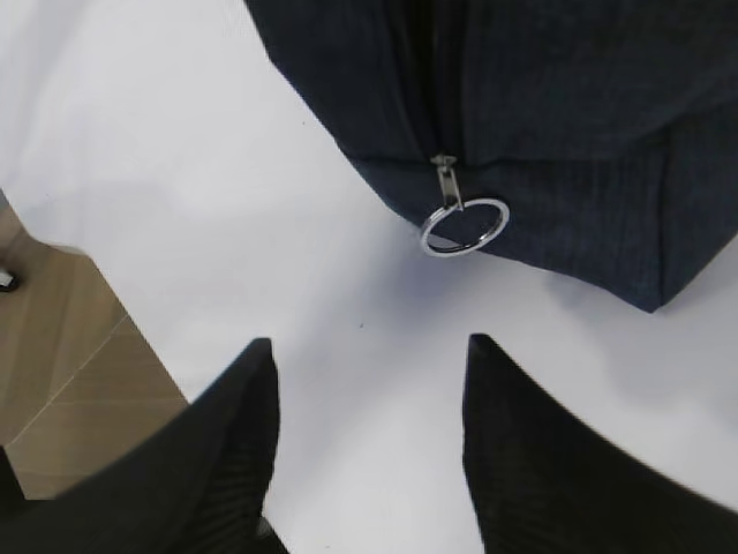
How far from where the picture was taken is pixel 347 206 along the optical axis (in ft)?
0.959

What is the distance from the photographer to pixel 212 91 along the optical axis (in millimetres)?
360

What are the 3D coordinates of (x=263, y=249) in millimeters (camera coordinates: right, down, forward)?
(-58, -3, 302)

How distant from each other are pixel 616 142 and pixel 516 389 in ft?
0.234

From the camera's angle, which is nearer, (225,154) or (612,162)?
(612,162)

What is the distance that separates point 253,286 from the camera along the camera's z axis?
0.970ft

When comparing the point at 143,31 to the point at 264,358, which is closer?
the point at 264,358

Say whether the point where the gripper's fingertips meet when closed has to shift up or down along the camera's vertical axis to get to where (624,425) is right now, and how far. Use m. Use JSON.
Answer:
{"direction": "down", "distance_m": 0.037}

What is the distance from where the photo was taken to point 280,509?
24.7cm

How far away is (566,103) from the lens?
0.119 m

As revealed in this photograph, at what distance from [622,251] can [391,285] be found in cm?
11.1

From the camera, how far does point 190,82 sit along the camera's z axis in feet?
1.217

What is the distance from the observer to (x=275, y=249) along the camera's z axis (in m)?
0.299

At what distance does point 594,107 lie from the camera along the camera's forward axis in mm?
119

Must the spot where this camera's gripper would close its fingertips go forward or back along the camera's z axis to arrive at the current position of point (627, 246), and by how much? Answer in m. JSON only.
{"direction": "forward", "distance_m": 0.058}

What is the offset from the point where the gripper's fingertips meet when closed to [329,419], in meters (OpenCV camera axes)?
(-0.018, 0.048, 0.133)

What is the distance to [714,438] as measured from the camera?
0.661ft

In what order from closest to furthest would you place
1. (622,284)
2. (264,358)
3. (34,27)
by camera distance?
(264,358), (622,284), (34,27)

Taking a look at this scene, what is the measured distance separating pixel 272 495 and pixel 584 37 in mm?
223

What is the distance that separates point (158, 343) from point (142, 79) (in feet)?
0.633

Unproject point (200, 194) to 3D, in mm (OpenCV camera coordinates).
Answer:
(-100, -36, 333)

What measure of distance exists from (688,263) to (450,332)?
0.321 feet

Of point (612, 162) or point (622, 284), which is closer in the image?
point (612, 162)

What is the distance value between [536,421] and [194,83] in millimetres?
346

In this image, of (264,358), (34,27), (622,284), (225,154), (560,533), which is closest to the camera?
(560,533)

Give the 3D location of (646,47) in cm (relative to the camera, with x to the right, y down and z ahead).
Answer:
(4.9, -3.7, 10.1)

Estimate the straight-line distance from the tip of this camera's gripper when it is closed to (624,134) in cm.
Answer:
7.9
